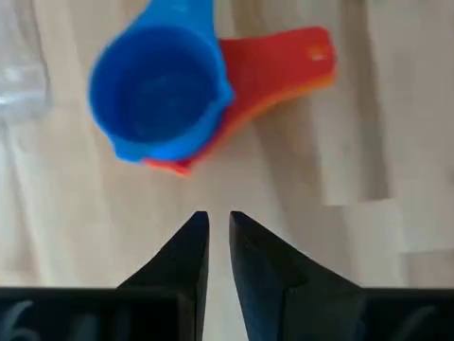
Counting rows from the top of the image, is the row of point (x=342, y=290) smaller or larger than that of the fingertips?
Larger.
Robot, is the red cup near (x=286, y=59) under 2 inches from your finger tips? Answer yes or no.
No.
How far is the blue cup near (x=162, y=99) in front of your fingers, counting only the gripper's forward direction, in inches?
4.1
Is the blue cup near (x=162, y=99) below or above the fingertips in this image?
Above.
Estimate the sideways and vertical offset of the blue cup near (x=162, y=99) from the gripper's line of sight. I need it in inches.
left: 1.2; up: 1.3
